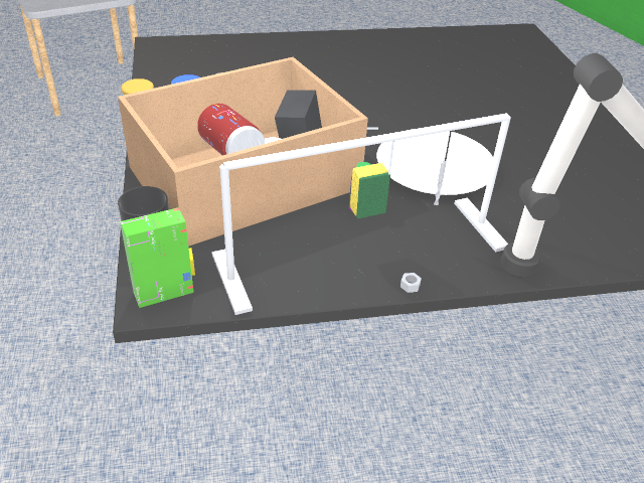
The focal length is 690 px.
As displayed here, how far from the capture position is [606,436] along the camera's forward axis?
184.2 centimetres

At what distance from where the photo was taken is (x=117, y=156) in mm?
2760

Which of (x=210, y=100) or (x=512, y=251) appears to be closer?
(x=512, y=251)

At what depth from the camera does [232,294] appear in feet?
3.88

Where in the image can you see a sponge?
(369, 190)

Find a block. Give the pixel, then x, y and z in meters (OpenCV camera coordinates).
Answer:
(298, 113), at (-0.046, -0.252, 1.347)

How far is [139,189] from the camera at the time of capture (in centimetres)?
126.6

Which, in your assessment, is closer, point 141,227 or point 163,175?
point 141,227

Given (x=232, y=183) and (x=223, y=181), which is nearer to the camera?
(x=223, y=181)

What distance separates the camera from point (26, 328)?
2050 mm

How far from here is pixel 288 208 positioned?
1.37 meters

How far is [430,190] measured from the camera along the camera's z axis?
1.43 metres

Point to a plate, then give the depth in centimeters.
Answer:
(426, 160), 153.7 centimeters

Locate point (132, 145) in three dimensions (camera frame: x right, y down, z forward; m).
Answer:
(-0.384, -0.195, 1.392)

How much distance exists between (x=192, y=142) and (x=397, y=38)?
82.5cm

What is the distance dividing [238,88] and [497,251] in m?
0.65

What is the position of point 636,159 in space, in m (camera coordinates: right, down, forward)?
(0.725, -0.189, 1.583)

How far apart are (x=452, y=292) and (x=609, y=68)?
1.471 feet

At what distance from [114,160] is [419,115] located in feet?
4.89

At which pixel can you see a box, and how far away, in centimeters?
(158, 257), 111.5 centimeters

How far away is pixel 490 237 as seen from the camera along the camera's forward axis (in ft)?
4.35
